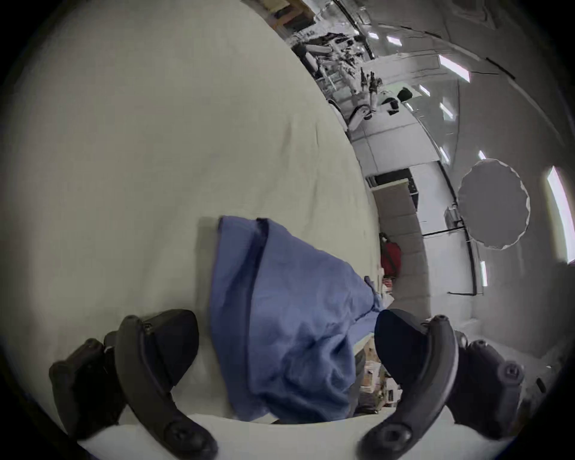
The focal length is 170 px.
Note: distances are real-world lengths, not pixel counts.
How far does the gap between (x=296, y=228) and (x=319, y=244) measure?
63mm

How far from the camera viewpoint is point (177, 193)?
0.087 m

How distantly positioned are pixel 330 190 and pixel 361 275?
0.884 ft

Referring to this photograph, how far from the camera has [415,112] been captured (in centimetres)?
572.2

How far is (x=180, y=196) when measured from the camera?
8.8 centimetres

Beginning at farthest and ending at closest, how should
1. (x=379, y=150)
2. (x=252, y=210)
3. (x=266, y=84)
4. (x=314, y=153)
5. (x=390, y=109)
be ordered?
(x=379, y=150)
(x=390, y=109)
(x=314, y=153)
(x=266, y=84)
(x=252, y=210)

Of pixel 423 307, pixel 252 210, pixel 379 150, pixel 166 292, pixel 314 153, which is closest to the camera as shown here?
pixel 166 292

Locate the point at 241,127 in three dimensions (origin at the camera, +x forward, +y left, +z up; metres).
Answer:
(0.147, 0.046, 0.103)

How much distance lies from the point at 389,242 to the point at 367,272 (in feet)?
2.204

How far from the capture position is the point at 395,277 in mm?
958

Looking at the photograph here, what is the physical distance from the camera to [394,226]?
114.8 centimetres

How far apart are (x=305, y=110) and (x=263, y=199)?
32.0cm

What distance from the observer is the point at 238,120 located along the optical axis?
0.472 feet

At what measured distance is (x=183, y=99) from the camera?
0.092 m

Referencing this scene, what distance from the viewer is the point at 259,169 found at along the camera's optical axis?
6.18 inches

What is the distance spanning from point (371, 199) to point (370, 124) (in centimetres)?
298.7

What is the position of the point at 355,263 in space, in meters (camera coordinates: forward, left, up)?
(0.409, -0.174, -0.085)

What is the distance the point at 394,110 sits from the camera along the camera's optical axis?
1.706m

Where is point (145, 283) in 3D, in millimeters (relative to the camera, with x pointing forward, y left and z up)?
(63, 71, -27)

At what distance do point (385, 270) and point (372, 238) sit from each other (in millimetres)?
342

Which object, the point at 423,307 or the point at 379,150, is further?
the point at 379,150

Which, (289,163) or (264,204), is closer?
(264,204)
